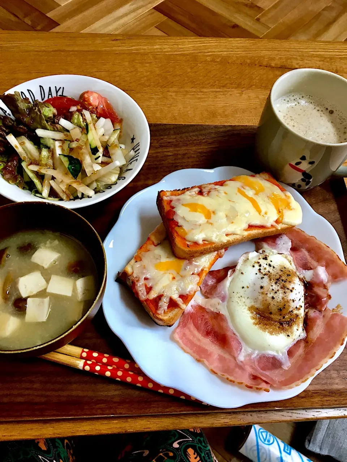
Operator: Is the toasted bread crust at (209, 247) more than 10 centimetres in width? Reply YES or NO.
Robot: NO
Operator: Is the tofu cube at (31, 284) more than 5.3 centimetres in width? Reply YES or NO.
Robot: NO
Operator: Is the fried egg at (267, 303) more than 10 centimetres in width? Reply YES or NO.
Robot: NO
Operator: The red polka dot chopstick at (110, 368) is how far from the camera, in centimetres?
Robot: 46.3 centimetres or so.
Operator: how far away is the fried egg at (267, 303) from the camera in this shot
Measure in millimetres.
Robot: Maybe 503 millimetres.
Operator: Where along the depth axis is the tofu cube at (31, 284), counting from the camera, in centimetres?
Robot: 44.3 centimetres.
